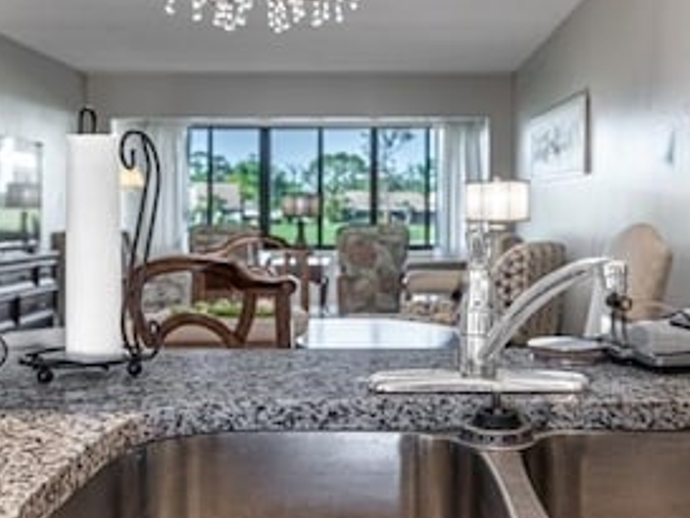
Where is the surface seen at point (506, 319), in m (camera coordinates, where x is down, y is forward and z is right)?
(0.08, 1.11, 0.21)

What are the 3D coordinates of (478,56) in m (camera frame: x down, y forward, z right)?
(-1.55, 6.55, 1.03)

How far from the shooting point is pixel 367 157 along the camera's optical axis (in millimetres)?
8524

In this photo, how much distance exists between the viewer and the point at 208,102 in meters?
7.50

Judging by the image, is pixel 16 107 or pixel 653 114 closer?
pixel 653 114

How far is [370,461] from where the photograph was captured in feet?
3.63

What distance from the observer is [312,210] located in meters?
8.57

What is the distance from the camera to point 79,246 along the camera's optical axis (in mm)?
1262

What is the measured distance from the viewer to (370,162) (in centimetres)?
853

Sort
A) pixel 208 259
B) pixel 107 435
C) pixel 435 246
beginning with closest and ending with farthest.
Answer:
pixel 107 435, pixel 208 259, pixel 435 246

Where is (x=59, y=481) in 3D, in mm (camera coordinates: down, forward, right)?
(206, 842, -265)

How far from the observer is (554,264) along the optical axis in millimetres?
4130

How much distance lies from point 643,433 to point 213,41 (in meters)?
5.40

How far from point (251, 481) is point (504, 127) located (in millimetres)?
6670

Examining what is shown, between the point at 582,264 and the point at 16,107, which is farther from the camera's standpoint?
the point at 16,107

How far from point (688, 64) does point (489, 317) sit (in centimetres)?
229

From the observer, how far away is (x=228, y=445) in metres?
1.11

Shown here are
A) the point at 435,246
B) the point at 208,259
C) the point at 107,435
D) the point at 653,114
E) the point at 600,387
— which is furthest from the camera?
the point at 435,246

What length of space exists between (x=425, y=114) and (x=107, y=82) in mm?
2765

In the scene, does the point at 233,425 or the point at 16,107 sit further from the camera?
the point at 16,107

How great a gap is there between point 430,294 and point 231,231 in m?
2.04

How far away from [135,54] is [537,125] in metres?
3.04

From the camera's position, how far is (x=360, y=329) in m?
3.70
